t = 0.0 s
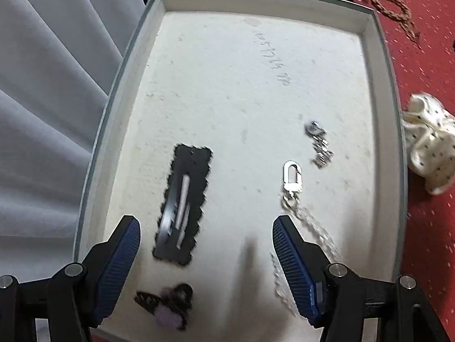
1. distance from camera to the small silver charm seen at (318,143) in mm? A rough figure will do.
The small silver charm seen at (318,143) sits 175 mm from the camera.
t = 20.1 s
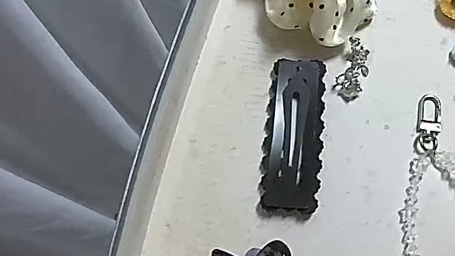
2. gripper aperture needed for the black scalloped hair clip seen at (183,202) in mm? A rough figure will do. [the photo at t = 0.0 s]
The breadth of the black scalloped hair clip seen at (183,202) is about 27 mm.
